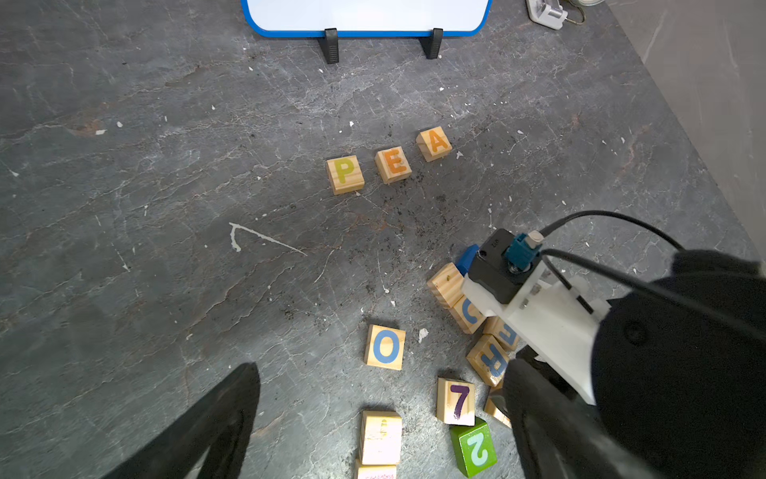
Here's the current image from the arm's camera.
the block at pixel (x=434, y=143), width
Best guess: 34 millimeters.
Need depth of the block at pixel (x=434, y=143) from the camera.
Roughly 300 millimeters from the viewpoint.
